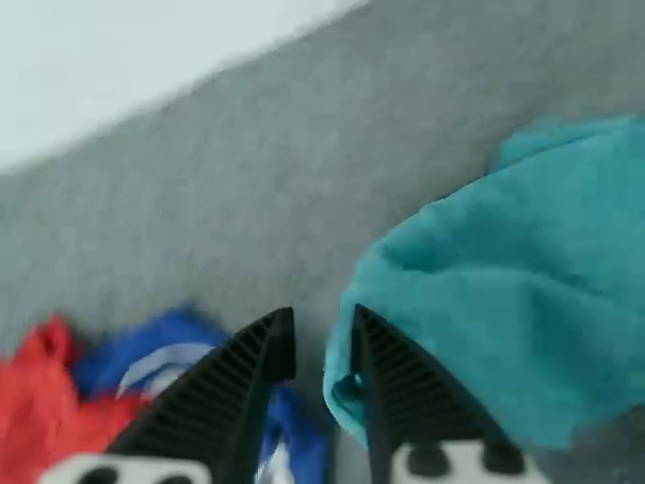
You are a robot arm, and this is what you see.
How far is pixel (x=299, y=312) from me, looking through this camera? approx. 29.9cm
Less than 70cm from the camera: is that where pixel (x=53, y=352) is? yes
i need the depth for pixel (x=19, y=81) approx. 37.1cm
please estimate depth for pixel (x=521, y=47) approx. 30.2cm
